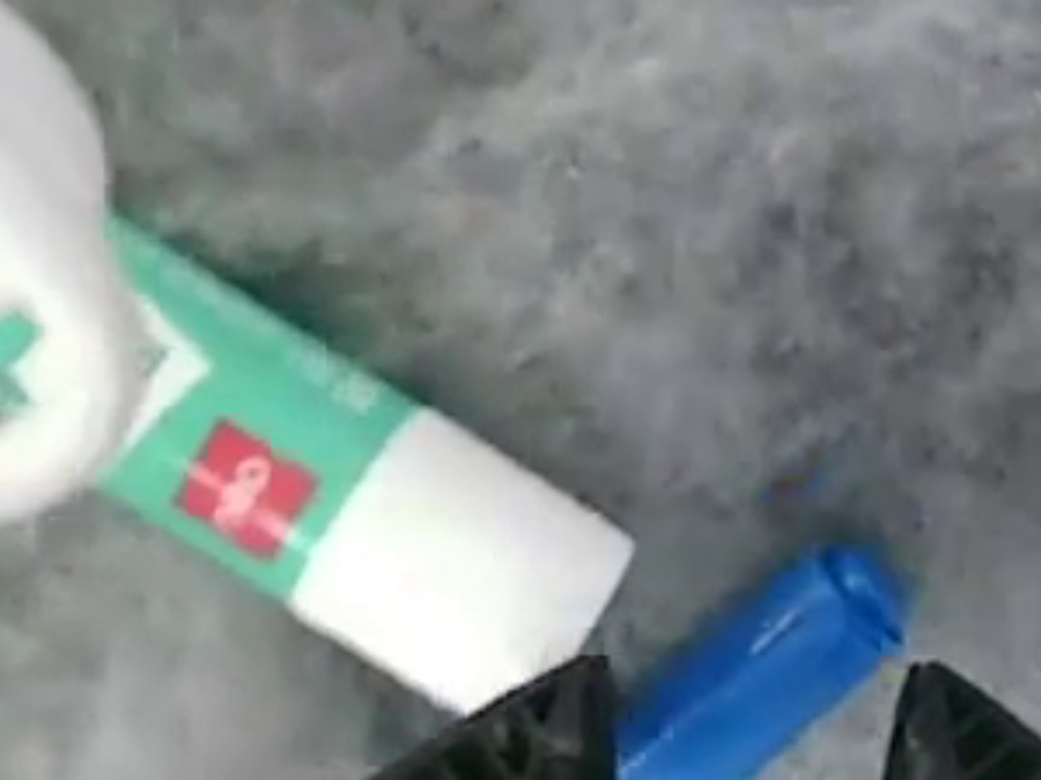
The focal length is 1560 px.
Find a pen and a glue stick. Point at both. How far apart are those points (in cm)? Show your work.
Pen: at (772, 660), depth ≈ 12.7 cm
Glue stick: at (320, 500), depth ≈ 12.4 cm
Gap across the image ≈ 3.8 cm
Depth gap = 12.7 - 12.4 = 0.3 cm
Straight-line distance = √(gap across the image² + depth gap²) = √(3.8² + 0.3²) = 3.8 cm
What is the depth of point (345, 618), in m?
0.126
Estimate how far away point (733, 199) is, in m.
0.130
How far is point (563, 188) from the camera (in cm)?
13.1
